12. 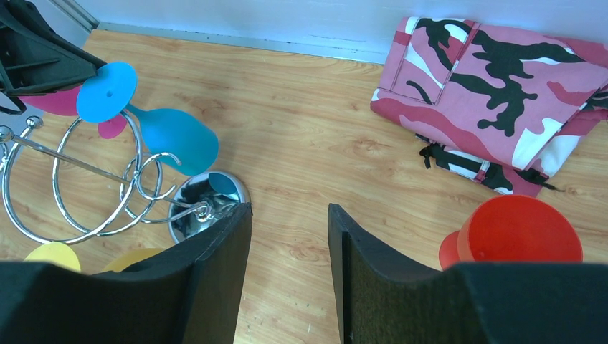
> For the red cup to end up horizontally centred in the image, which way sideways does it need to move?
left
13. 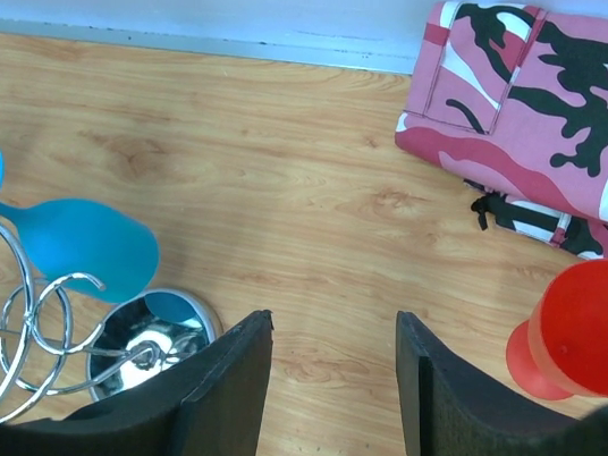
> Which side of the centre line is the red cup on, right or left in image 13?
right
